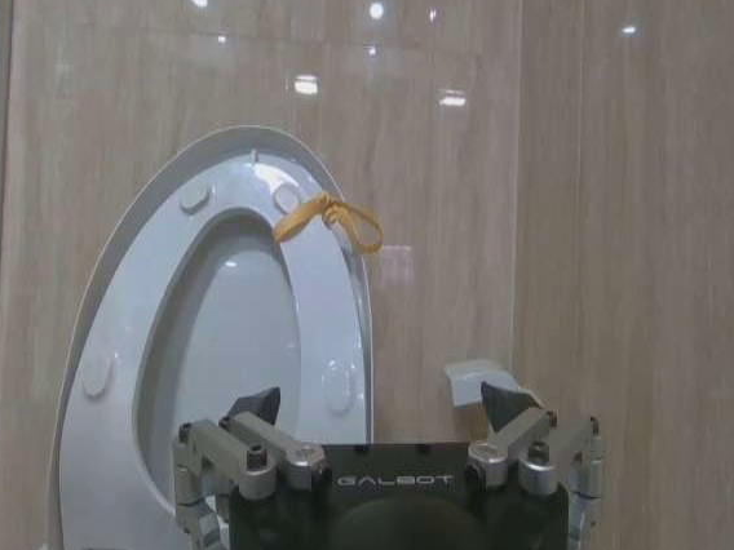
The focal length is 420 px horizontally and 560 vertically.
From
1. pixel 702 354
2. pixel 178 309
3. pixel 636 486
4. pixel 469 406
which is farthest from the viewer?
pixel 469 406

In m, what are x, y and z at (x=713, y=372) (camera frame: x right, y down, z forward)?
(0.297, 0.063, 0.355)

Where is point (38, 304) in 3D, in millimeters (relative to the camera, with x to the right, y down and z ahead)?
(-658, 44, 827)

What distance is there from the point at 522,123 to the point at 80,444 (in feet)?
2.753

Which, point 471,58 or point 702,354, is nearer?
point 702,354

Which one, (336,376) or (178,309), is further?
(178,309)

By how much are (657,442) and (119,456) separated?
0.596 metres

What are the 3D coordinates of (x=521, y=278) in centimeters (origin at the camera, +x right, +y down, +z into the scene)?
(29.9, 0.4, 81.0)

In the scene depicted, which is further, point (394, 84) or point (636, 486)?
point (394, 84)

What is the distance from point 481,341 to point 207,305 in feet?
1.704

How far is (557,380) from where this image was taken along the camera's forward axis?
64.0 cm

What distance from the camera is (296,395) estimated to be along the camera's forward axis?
0.572m

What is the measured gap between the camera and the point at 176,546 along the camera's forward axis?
1.586 feet

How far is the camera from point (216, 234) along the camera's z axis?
597 millimetres

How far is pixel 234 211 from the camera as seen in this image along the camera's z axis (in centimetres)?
59.2

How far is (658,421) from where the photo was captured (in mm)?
418

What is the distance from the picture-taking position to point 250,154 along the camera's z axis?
634 millimetres

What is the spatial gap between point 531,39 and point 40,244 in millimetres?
1033

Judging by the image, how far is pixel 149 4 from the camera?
0.869 metres

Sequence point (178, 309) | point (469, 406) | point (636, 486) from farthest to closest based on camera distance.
point (469, 406) → point (178, 309) → point (636, 486)

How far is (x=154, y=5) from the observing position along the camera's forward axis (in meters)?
0.869

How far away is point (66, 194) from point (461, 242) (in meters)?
0.812

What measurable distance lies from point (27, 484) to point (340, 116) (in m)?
0.815
